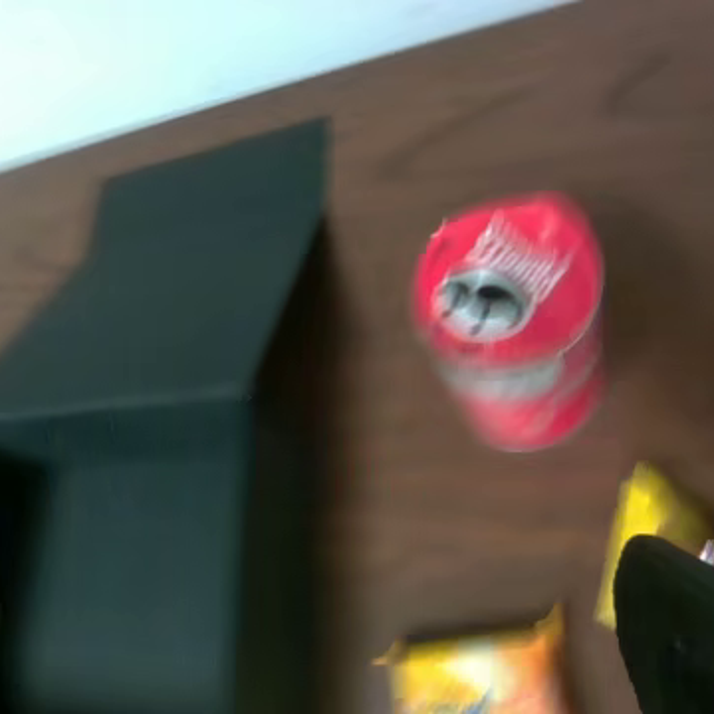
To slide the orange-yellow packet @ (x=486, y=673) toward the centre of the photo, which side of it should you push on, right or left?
Right
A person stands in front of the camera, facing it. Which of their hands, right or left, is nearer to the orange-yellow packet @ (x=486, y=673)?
Left
